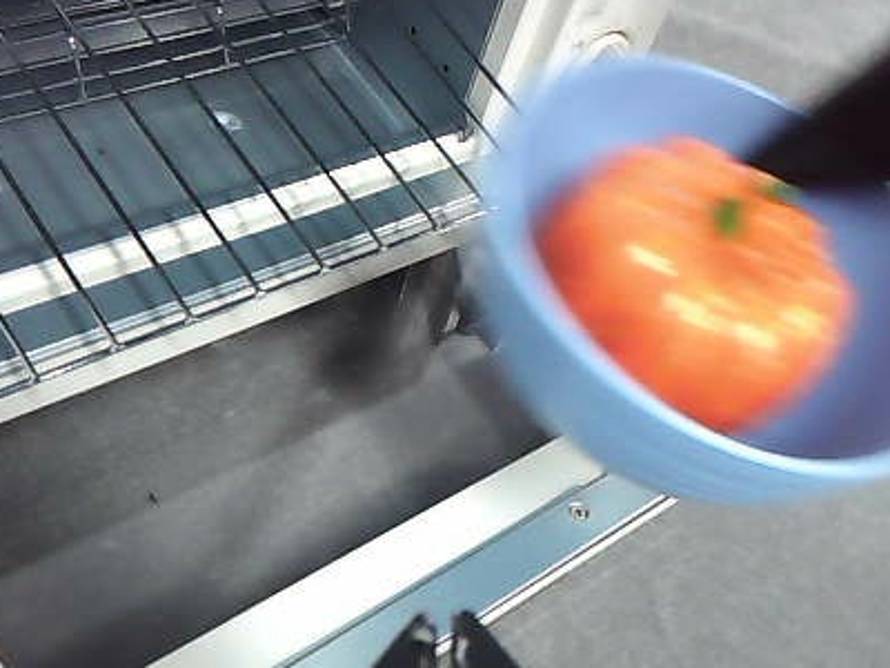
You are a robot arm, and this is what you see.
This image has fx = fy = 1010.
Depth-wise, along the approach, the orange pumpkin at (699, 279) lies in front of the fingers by 0.13 m.
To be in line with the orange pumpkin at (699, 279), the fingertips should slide 0.06 m to the right.
